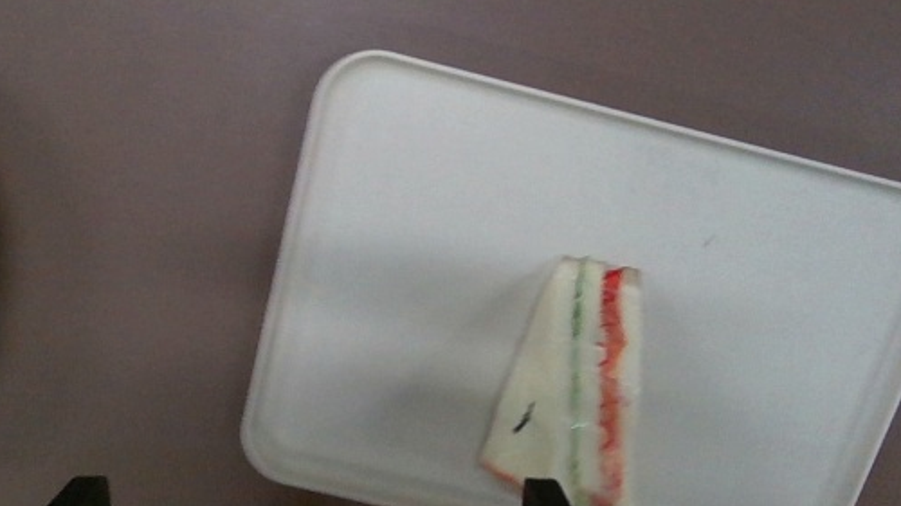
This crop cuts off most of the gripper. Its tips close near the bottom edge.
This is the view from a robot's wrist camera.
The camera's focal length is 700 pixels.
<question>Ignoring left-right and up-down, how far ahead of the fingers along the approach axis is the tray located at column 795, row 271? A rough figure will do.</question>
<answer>10 inches</answer>
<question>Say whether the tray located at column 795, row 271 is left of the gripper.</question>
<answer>no</answer>
